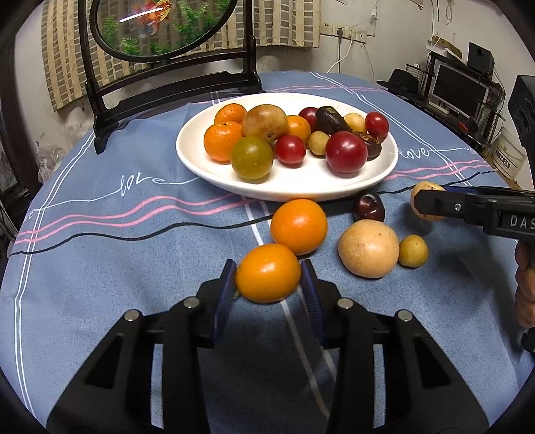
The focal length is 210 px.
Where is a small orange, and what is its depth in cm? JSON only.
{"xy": [267, 272], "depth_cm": 10.7}
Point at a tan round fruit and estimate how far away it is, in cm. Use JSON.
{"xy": [368, 249], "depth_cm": 11.7}
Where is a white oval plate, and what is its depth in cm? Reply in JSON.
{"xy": [287, 193], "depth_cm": 13.6}
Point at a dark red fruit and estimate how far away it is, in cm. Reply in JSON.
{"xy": [368, 206], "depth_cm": 14.9}
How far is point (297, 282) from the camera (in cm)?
11.5
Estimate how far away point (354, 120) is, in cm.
22.1
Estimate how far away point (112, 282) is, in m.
0.12
